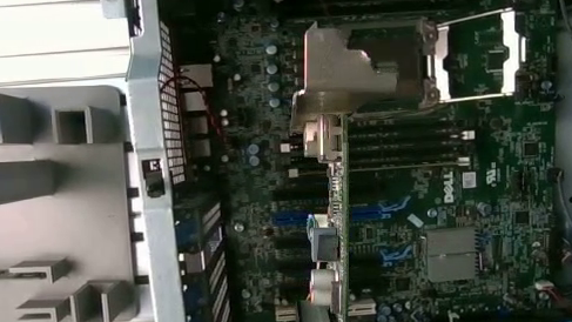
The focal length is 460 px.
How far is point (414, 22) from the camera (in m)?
0.371
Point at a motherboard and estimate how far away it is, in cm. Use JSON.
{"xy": [443, 186], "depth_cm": 39.3}
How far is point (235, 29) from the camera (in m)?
0.370
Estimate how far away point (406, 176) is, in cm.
39.1
